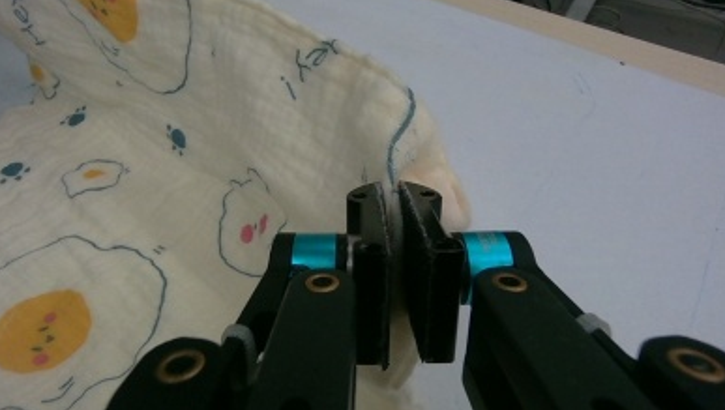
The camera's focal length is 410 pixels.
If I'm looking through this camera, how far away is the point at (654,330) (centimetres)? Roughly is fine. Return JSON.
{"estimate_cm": 16}
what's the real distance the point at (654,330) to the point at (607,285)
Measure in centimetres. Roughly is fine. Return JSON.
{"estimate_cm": 2}
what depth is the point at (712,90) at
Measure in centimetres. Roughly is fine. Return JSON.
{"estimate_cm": 25}
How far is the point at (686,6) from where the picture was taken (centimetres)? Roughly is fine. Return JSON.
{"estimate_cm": 157}
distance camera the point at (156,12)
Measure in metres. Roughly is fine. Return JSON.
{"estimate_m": 0.17}
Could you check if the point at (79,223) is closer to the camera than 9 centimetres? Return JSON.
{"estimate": false}
